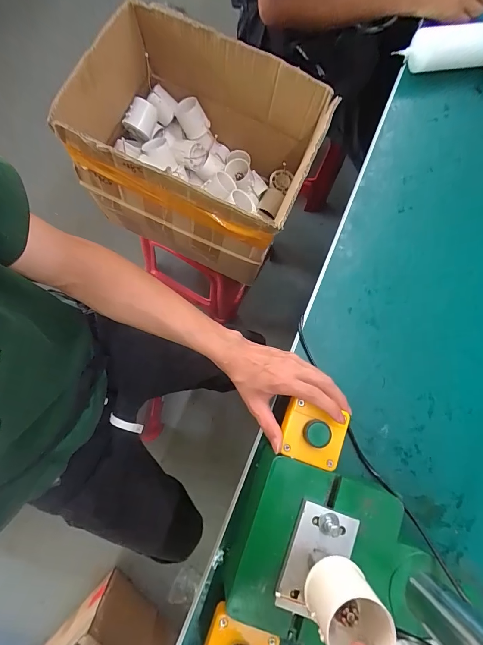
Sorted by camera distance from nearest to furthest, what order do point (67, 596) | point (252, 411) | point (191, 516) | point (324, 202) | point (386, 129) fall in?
1. point (252, 411)
2. point (386, 129)
3. point (191, 516)
4. point (67, 596)
5. point (324, 202)

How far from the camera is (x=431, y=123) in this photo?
1.631 feet

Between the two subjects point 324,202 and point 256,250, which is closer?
point 256,250

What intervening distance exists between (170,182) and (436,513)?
56.1 centimetres

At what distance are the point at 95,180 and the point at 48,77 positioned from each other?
0.484 feet

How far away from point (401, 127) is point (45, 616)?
4.705 feet

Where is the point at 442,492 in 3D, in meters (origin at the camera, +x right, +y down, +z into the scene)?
(0.257, 0.216, 0.425)

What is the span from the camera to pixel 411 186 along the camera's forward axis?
49.0cm

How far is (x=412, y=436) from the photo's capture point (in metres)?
0.432

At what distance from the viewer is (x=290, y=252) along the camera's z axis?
122.3 centimetres

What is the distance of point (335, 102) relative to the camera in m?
0.489

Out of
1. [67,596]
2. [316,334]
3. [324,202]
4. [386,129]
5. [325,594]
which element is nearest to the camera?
[325,594]

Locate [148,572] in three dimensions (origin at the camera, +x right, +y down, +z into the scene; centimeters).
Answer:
(-27.2, 72.4, 96.3)

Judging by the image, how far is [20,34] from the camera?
0.450m

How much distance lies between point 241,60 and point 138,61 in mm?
184

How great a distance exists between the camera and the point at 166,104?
2.068ft

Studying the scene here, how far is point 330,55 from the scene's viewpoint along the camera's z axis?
0.646 meters

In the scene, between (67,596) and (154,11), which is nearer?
(154,11)

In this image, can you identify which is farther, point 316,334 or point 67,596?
point 67,596

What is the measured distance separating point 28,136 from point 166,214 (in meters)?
0.308

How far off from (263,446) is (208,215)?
0.334 m

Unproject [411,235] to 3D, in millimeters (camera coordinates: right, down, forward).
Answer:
(246, -126, 477)

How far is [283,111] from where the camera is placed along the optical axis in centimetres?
56.6
